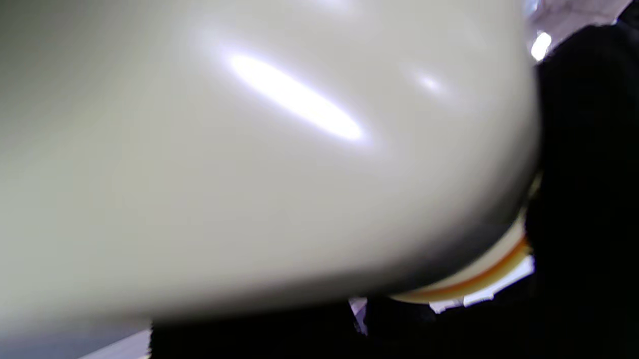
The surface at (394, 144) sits 61 millimetres from the camera.
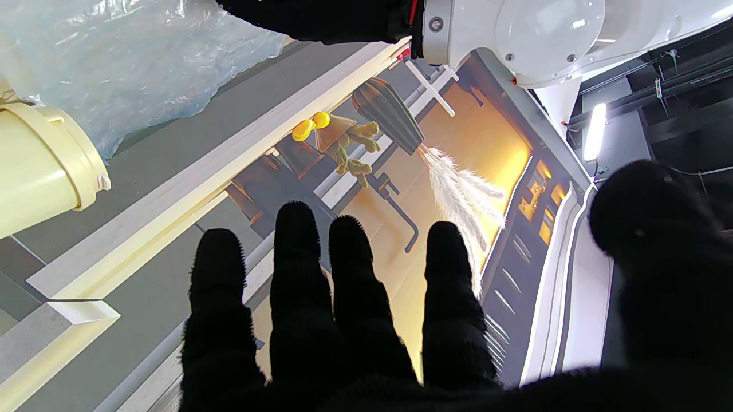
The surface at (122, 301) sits 385 millimetres from the camera.
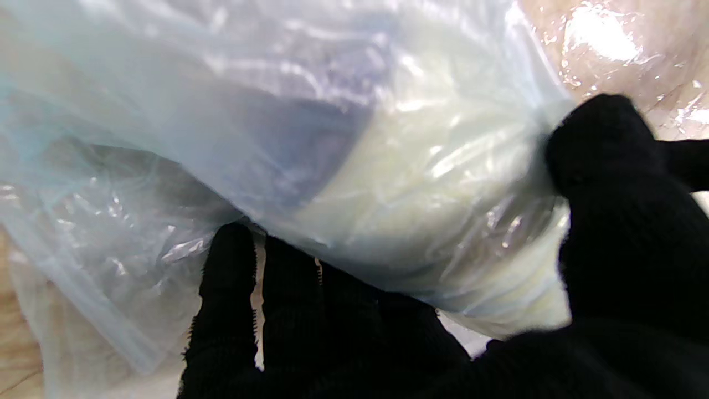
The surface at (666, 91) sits 229 millimetres from the camera.
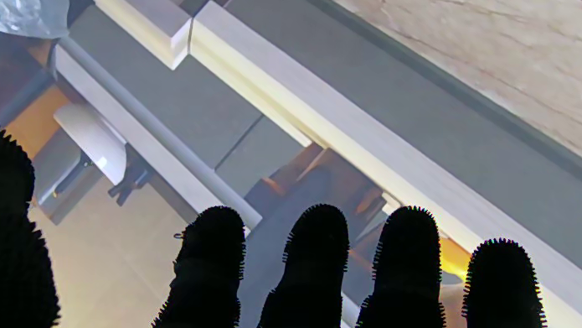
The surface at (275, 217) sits 476 millimetres from the camera.
